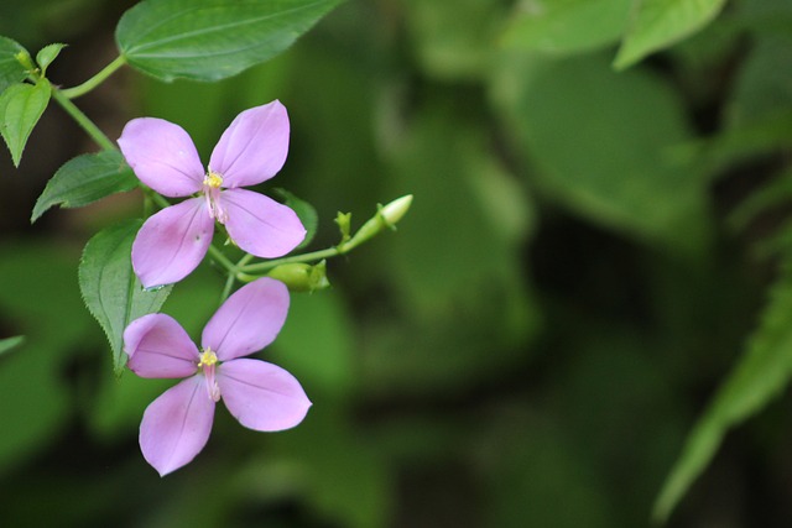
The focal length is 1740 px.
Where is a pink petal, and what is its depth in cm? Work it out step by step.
Pixel: (177, 425)
Endpoints: (154, 468), (202, 376)
Apparent size = √((202 - 154)² + (468 - 376)²) = 104 px
Actual size ≈ 1.7 cm
Distance = focal length × actual size / apparent size = 1740 × 1.7 / 104 = 28.4 cm
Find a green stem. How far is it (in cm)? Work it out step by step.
Pixel: (293, 260)
Endpoints: (240, 270), (345, 251)
Apparent size = √((345 - 240)² + (270 - 251)²) = 107 px
Actual size ≈ 1.9 cm
Distance = focal length × actual size / apparent size = 1740 × 1.9 / 107 = 30.9 cm
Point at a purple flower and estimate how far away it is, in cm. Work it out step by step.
Pixel: (213, 374)
Endpoints: (141, 435), (287, 309)
Apparent size = √((287 - 141)² + (435 - 309)²) = 193 px
Actual size ≈ 3.2 cm
Distance = focal length × actual size / apparent size = 1740 × 3.2 / 193 = 28.8 cm
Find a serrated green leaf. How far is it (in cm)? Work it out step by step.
Pixel: (115, 286)
Endpoints: (109, 228), (120, 372)
Apparent size = √((120 - 109)² + (372 - 228)²) = 144 px
Actual size ≈ 2.4 cm
Distance = focal length × actual size / apparent size = 1740 × 2.4 / 144 = 29.0 cm
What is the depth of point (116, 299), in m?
0.282
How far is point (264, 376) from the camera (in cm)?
28.8
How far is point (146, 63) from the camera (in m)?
0.307
